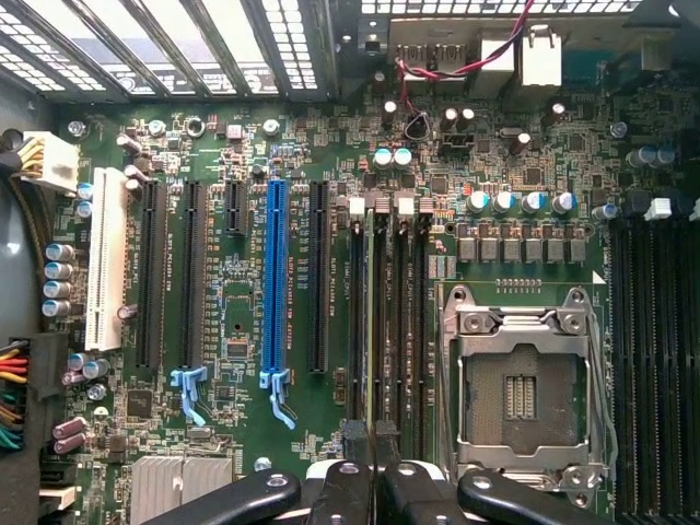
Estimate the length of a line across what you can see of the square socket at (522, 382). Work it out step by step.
Physical size ≈ 7.5 cm
Opposite edges: (519, 308), (527, 471)
Size in pixels = √((527 − 519)² + (471 − 308)²) = 163 px
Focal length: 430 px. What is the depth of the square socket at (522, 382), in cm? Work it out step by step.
Depth = focal length × physical size / size in pixels = 430 × 7.5 / 163 = 19.8 cm
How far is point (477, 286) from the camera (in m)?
0.207
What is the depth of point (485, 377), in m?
0.202
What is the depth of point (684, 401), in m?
0.200
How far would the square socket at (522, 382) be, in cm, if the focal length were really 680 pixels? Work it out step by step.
Depth = focal length × physical size / size in pixels = 680 × 7.5 / 163 = 31.3 cm
